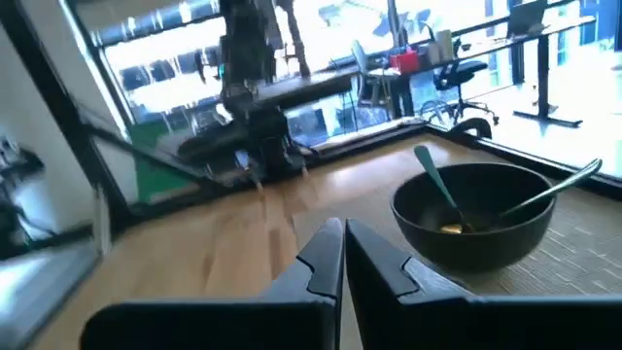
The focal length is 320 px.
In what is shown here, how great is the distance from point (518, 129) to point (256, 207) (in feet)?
9.511

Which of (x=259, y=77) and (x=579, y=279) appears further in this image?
(x=259, y=77)

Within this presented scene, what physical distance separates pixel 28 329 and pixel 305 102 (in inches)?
34.01

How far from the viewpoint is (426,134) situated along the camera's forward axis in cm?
74.1

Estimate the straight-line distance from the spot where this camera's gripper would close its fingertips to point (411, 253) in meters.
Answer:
0.281

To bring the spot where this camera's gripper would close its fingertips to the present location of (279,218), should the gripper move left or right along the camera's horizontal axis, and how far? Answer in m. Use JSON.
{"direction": "left", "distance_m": 0.075}

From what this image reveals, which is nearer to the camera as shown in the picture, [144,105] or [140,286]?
[140,286]

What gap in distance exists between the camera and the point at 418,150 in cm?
38.1

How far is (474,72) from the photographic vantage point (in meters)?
3.050

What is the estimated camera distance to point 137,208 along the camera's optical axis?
2.311ft

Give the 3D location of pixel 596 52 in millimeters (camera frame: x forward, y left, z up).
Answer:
(4092, -3640, 1613)

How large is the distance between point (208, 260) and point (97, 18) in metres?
3.315

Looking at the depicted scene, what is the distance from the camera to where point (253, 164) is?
74.2cm

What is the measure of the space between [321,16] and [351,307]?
11.279 ft

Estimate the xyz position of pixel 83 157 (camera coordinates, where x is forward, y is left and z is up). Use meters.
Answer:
(0.616, 0.461, 0.037)

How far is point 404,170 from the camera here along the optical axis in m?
0.587

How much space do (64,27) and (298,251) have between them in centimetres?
340.0

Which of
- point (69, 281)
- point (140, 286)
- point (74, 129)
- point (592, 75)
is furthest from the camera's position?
point (592, 75)

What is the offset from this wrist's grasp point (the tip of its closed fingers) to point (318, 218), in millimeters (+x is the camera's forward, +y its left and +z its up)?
(392, 9, -47)

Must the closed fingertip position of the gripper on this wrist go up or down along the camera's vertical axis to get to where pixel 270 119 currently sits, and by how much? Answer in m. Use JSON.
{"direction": "up", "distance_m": 0.143}

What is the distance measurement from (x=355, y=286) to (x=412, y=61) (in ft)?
7.930

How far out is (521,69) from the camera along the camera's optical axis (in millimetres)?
4007

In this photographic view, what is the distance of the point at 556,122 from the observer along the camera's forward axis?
2696 millimetres

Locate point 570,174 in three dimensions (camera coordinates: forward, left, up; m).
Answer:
(0.416, -0.336, 0.003)

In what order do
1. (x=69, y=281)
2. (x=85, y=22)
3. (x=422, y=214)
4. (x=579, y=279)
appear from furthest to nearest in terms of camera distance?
(x=85, y=22) > (x=69, y=281) > (x=422, y=214) > (x=579, y=279)

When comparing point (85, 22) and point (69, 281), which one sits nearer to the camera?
point (69, 281)

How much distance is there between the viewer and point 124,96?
3027 mm
